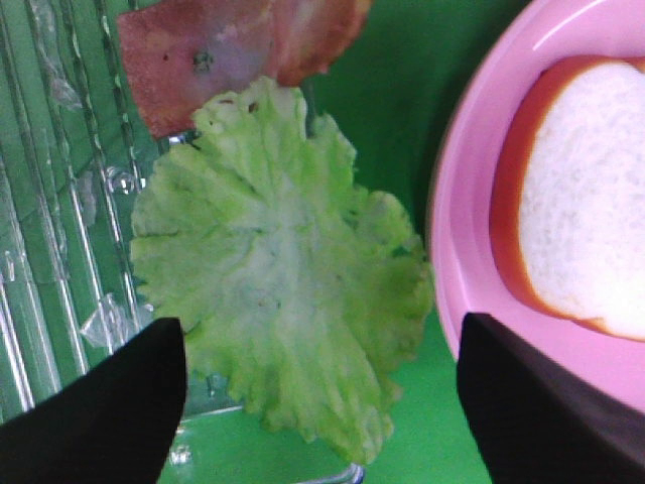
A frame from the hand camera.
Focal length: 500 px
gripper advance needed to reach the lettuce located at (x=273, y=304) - 4.3 cm
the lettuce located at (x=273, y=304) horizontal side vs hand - Left
